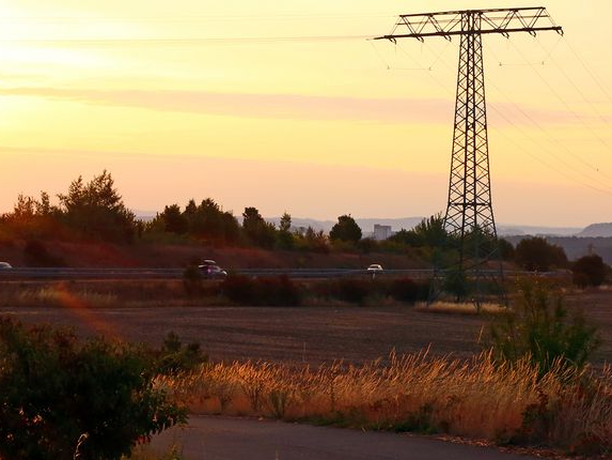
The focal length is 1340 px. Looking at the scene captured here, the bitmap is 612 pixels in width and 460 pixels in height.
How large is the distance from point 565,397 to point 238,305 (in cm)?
6324

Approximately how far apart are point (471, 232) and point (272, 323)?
32.9 feet

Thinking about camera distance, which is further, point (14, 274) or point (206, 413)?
point (14, 274)

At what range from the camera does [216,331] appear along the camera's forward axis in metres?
54.7

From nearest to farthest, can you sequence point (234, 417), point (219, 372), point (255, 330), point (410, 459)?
point (410, 459) < point (234, 417) < point (219, 372) < point (255, 330)

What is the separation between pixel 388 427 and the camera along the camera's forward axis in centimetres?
1644

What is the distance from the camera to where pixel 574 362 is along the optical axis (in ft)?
63.1

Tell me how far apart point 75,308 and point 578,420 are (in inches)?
2021

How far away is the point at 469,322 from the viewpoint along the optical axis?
66.7m

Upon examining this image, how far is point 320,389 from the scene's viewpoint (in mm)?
19305

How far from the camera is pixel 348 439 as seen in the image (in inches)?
618

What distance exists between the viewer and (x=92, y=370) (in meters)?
10.9

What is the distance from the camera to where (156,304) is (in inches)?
2871

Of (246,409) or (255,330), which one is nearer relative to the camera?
(246,409)

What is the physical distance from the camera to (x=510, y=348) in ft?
65.5

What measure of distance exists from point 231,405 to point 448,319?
2016 inches

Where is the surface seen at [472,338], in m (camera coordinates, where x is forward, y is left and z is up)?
(53.42, -6.61, -4.30)

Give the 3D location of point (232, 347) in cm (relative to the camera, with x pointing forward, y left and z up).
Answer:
(4524, 249, -394)

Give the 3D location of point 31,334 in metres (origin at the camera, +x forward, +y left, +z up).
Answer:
(11.25, 2.31, -0.88)

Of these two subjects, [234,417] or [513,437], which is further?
[234,417]

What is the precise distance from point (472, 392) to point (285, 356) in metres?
23.9

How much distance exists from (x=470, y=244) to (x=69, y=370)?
54.6m

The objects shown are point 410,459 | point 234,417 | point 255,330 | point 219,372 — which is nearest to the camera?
point 410,459
